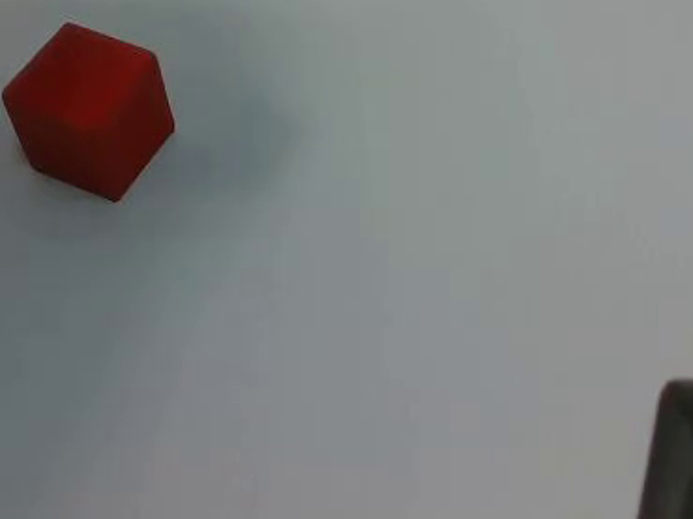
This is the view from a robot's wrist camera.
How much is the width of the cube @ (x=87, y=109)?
68 millimetres

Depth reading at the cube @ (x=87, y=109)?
472 millimetres

